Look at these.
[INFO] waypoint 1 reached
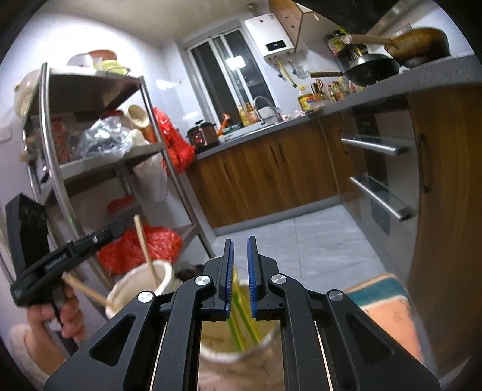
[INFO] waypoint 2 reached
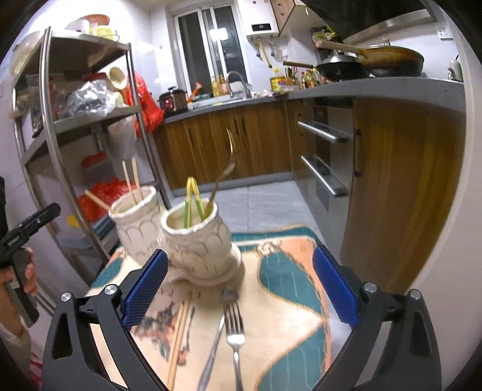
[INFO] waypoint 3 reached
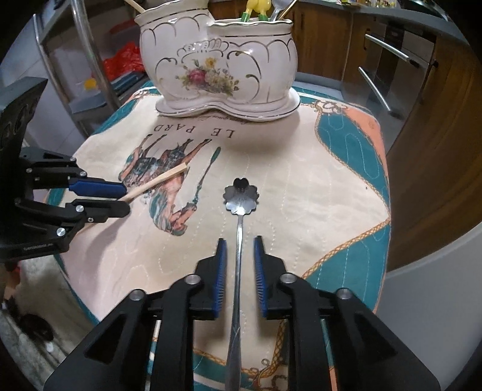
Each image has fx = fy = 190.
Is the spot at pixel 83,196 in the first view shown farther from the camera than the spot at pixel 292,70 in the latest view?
Yes

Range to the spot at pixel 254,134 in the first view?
About 1.37 metres

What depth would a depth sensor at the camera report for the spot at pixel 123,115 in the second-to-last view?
About 0.67 metres

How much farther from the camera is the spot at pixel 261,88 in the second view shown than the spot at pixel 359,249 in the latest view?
1.64 metres

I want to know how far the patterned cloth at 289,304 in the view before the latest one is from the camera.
About 0.22 metres

